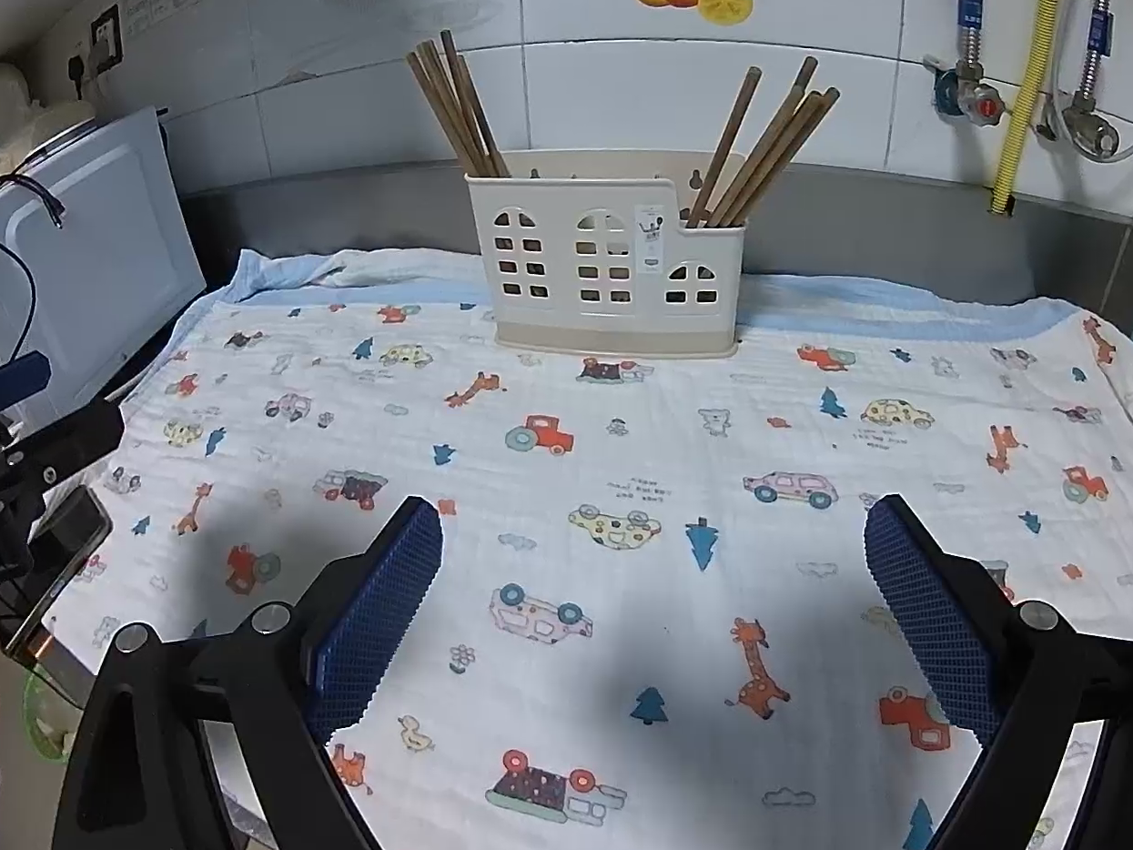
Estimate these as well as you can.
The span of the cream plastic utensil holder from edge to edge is 19 cm.
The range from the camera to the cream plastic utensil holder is 38 cm.
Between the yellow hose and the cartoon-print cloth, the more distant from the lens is the yellow hose.
